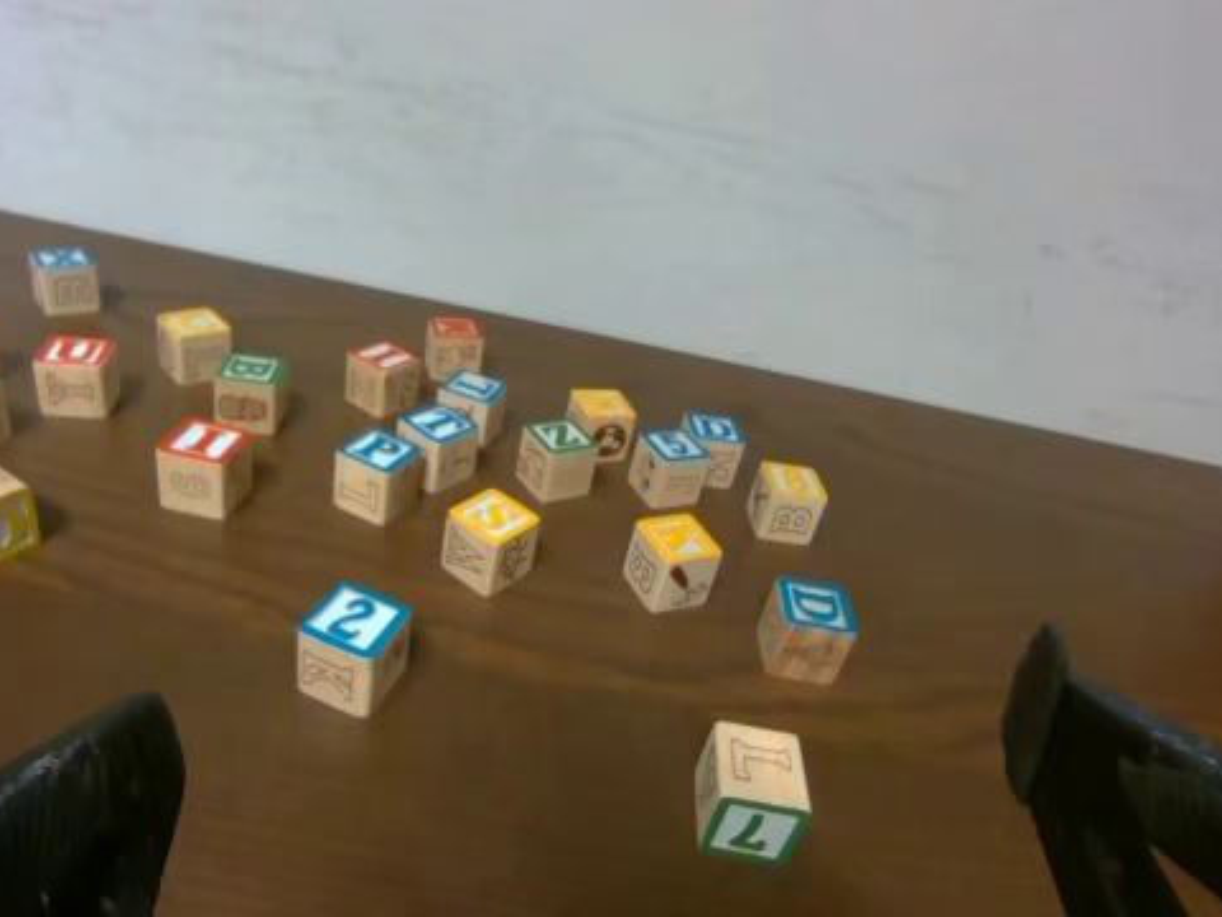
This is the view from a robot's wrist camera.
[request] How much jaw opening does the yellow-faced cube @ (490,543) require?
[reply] 4.3 cm
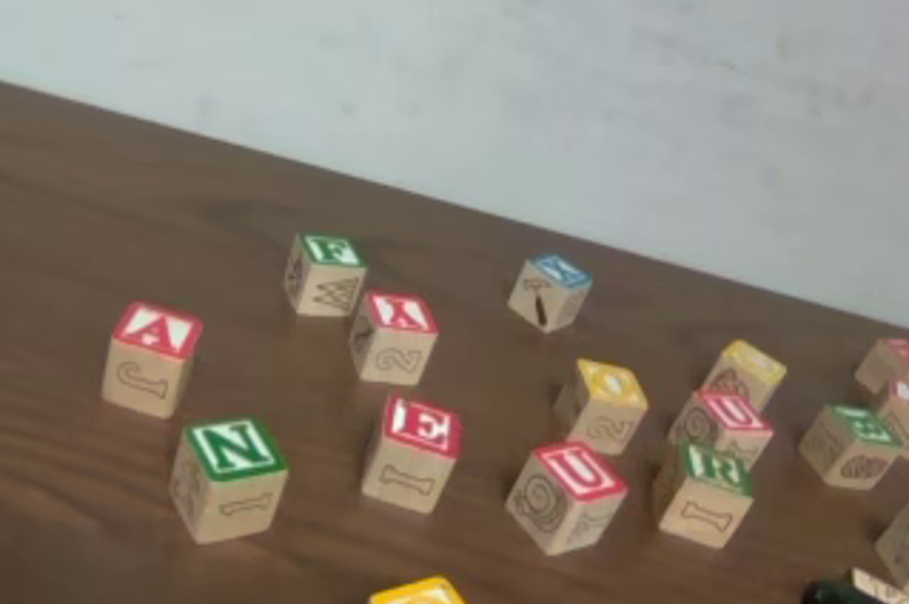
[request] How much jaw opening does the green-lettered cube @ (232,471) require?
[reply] 4.0 cm
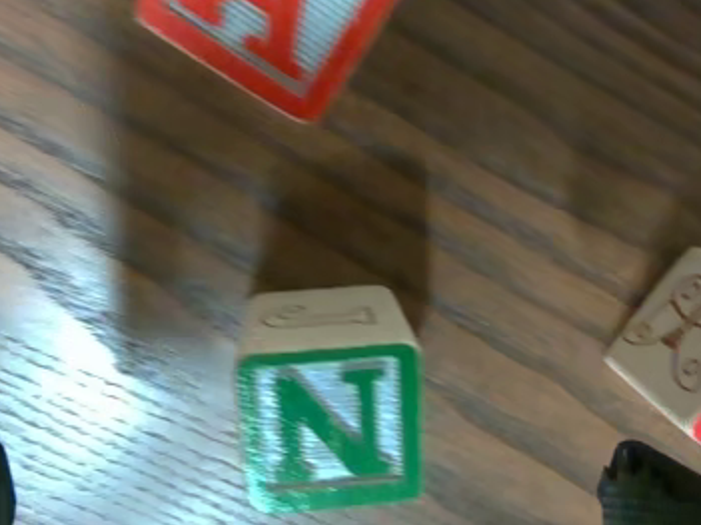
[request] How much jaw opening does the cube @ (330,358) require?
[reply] 2.8 cm
